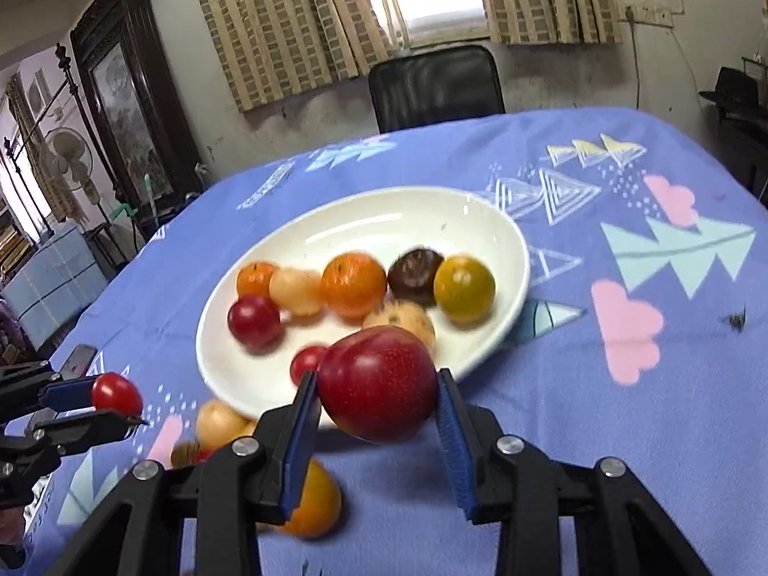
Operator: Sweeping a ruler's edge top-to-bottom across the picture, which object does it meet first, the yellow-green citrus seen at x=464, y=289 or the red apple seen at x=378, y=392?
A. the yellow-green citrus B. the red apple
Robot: A
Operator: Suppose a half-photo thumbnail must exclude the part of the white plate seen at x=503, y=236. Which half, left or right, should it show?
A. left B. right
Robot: A
